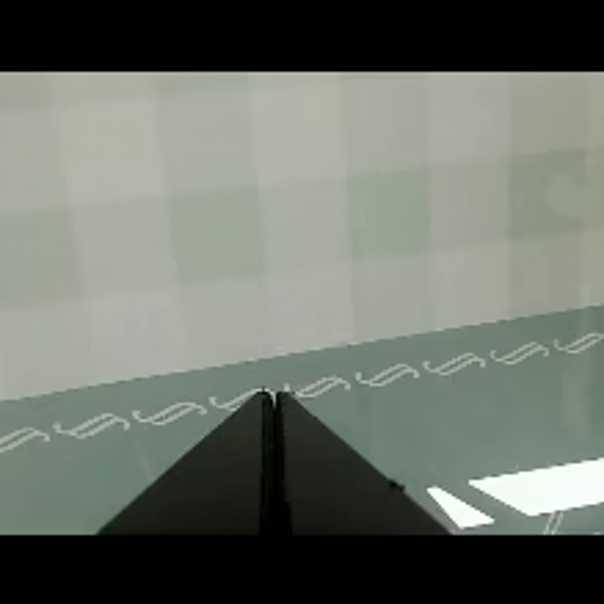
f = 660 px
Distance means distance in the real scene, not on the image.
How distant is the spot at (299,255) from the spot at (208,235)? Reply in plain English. I'd say 42 mm.
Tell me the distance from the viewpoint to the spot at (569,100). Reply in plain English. It's roughly 313 mm from the lens.
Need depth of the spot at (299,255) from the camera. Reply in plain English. The spot at (299,255) sits about 299 mm away.
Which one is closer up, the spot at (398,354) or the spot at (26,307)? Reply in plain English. The spot at (26,307) sits closer.
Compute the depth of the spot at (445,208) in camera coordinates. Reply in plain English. The spot at (445,208) sits about 311 mm away.
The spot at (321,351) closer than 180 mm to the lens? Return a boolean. false
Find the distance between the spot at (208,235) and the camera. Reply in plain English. Maybe 287 mm.
